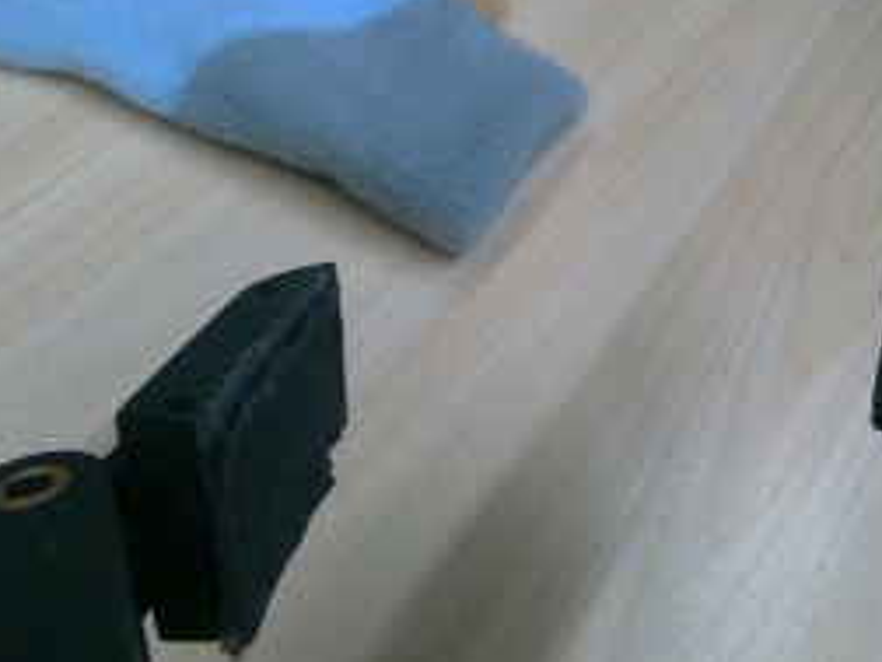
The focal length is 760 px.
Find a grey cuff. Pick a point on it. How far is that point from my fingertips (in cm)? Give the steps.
Where the fingertips would meet: pixel (611, 313), depth ≈ 11.4 cm
Grey cuff: pixel (407, 106), depth ≈ 15.5 cm
Forward = object depth - fingertip depth = 15.5 - 11.4 = 4.1 cm
Right of the fingertips ≈ -3.8 cm
Down from the fingertips ≈ -3.9 cm
Distance = sqrt(forward^2 + right^2 + down^2) = sqrt(4.1^2 + (-3.8)^2 + (-3.9)^2) = 6.8 cm
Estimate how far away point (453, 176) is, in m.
0.15
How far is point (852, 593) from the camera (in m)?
0.14
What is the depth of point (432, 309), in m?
0.15
